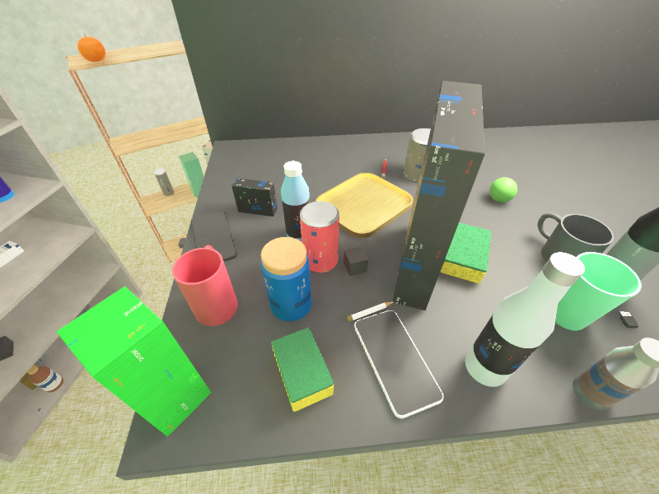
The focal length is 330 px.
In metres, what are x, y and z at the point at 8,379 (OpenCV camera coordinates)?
(-1.075, 0.446, 1.098)

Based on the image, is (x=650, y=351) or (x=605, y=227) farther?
(x=605, y=227)

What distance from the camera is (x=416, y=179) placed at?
2.629ft

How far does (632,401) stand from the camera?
452mm

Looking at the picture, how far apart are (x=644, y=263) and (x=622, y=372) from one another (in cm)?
22.3

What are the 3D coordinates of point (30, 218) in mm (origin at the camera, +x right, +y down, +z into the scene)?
(-1216, -115, 1331)

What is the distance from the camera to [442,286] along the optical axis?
1.930 ft

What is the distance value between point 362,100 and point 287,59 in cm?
22.6

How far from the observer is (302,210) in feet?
1.794

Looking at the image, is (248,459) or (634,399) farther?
(634,399)

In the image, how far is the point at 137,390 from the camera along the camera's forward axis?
0.340 metres

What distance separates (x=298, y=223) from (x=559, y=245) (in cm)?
47.9

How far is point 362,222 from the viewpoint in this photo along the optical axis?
0.704 meters

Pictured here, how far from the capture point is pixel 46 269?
1.148 meters

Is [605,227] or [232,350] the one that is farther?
[605,227]

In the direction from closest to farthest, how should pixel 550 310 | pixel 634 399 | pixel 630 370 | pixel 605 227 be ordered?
pixel 550 310, pixel 630 370, pixel 634 399, pixel 605 227

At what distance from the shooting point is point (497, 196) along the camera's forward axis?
73.3 centimetres

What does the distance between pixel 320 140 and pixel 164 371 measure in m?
0.766

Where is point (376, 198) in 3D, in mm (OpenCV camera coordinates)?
(110, -114, 764)

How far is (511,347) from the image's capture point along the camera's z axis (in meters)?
0.391

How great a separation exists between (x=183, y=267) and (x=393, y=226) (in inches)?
16.51

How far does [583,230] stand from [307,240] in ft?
1.721

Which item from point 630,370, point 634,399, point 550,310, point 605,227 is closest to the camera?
point 550,310
